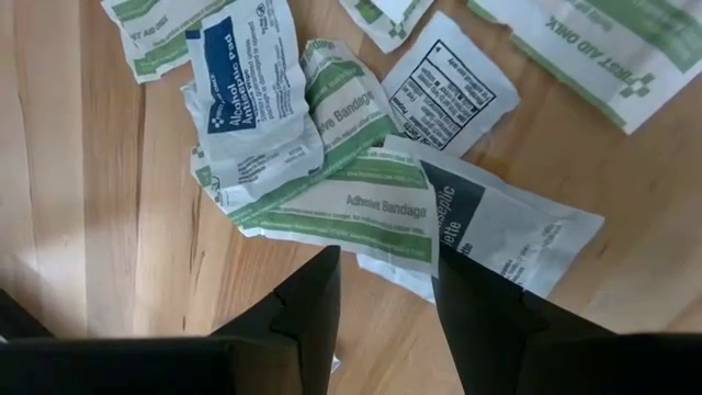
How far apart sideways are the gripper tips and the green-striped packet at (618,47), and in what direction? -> 1.9 in right
